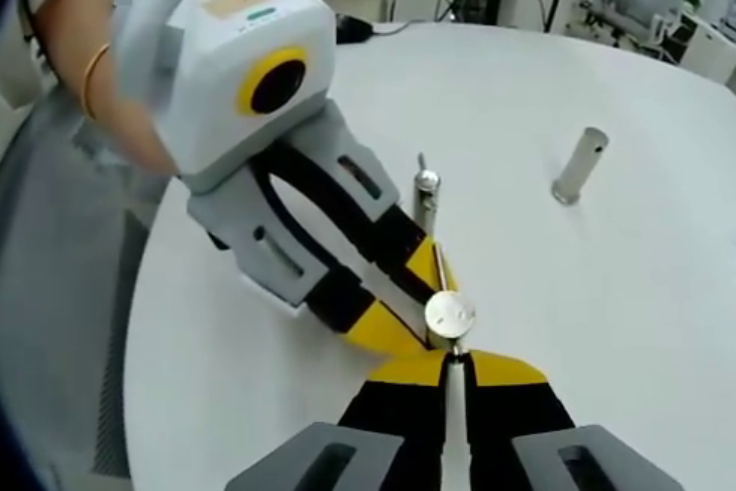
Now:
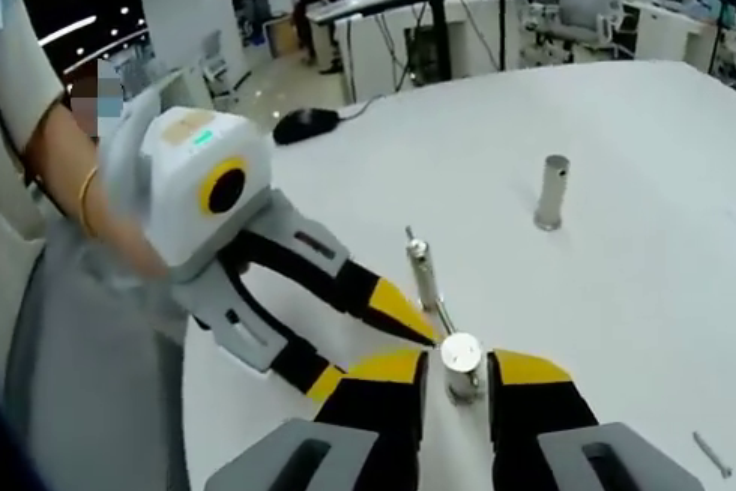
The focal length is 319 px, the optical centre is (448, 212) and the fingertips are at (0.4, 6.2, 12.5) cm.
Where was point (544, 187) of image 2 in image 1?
[573, 158]
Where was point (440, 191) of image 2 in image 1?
[464, 129]
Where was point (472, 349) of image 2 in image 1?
[461, 314]
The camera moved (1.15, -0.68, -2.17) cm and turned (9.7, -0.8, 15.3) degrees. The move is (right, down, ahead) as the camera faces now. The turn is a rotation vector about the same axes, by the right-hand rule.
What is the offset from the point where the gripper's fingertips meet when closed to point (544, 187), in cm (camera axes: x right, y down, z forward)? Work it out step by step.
In image 1: (573, 158)
Lens distortion: too large to triangulate
Depth by eye ≈ 24.7 cm
Right of the camera ≈ 7.7 cm
Down from the camera ≈ -2.0 cm
Offset = (right, down, depth) − fingertips = (7.7, -2.0, 24.7) − (0.4, 6.2, 12.5) = (7.3, -8.2, 12.2) cm
Would the fingertips close on that exact spot? no
